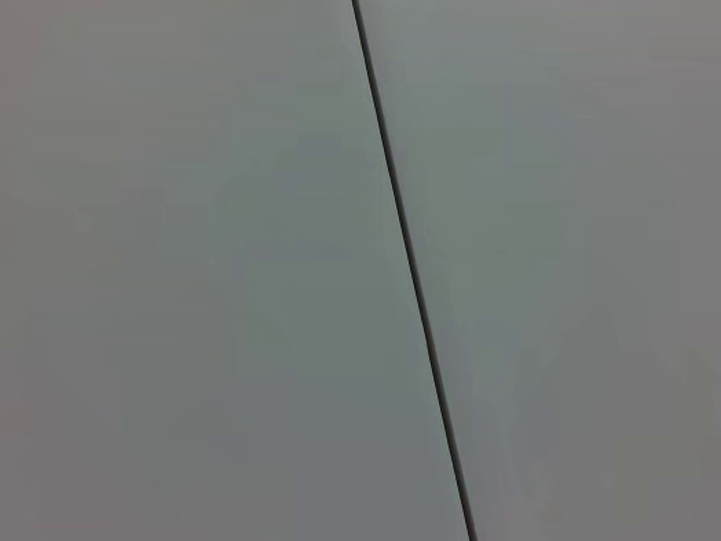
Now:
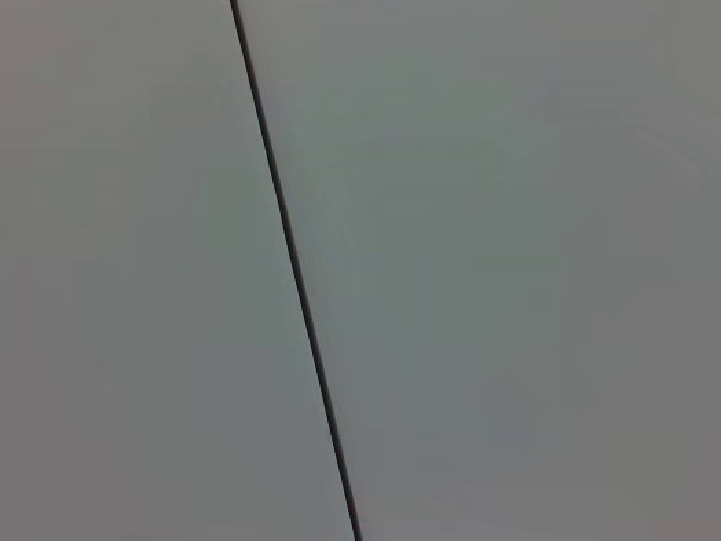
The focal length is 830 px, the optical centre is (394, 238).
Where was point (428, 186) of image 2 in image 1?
[575, 311]
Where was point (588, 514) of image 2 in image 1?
out of view
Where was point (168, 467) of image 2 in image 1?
out of view
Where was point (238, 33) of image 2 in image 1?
[387, 159]
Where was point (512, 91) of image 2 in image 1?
[660, 215]
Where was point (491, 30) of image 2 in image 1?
[638, 154]
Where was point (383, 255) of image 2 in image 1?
[529, 381]
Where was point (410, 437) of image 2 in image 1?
out of view
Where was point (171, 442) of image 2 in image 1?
out of view
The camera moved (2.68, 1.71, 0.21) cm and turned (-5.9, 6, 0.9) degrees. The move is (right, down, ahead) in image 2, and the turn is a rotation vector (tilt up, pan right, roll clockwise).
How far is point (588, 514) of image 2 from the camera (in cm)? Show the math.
Match in image 1: out of view, so can't triangulate
Estimated depth ≈ 37.9 cm
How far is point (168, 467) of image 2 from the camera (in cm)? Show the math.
Match in image 1: out of view, so can't triangulate
Estimated depth ≈ 34.6 cm
